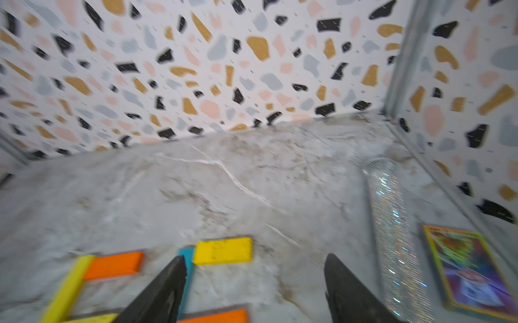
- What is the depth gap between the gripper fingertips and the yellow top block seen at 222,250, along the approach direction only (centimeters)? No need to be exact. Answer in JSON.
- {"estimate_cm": 13}
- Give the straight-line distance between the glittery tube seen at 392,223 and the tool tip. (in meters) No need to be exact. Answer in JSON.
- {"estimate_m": 0.23}
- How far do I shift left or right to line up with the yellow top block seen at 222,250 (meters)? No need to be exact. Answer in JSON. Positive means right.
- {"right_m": -0.05}
